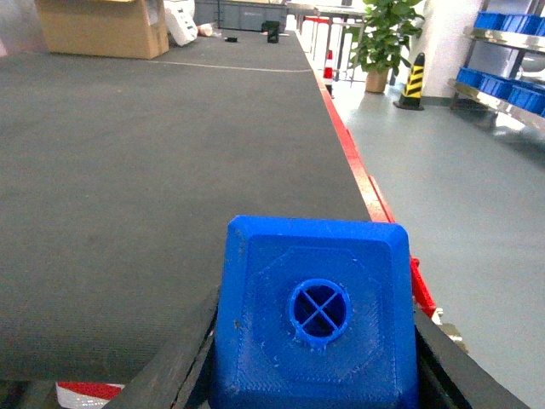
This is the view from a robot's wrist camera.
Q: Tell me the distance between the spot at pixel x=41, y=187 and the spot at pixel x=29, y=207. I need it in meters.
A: approx. 0.064 m
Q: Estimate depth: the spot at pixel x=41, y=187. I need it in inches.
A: approx. 22.4 in
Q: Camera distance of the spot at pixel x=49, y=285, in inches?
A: approx. 15.4 in
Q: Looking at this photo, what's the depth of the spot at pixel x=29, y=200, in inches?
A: approx. 21.0 in
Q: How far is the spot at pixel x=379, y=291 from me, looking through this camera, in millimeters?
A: approx. 74 mm
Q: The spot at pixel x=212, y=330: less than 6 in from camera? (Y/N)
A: Y
